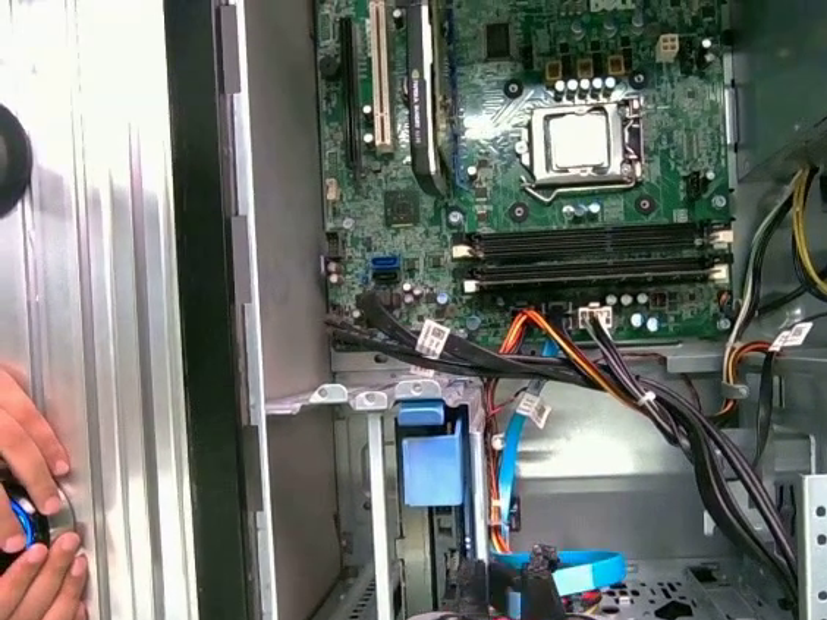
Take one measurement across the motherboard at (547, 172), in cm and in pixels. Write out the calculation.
Real size ≈ 24.5 cm
Opposite edges: (323, 172), (728, 172)
Apparent size = 728 - 323 = 405 px
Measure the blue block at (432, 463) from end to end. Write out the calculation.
Real size ≈ 2.7 cm
Opposite edges: (431, 435), (434, 505)
Apparent size = √((434 - 431)² + (505 - 435)²) = 70 px
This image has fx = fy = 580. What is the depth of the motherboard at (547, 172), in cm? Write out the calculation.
Depth = focal length × real size / apparent size = 580 × 24.5 / 405 = 35.1 cm
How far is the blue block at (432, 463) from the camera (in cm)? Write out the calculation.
Depth = focal length × real size / apparent size = 580 × 2.7 / 70 = 22.4 cm
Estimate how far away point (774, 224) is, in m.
0.332
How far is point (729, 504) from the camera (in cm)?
24.8
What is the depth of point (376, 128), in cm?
34.3
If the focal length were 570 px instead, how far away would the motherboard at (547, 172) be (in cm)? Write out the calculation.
Depth = focal length × real size / apparent size = 570 × 24.5 / 405 = 34.5 cm
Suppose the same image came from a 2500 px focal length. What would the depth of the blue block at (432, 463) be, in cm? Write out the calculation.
Depth = focal length × real size / apparent size = 2500 × 2.7 / 70 = 96.4 cm
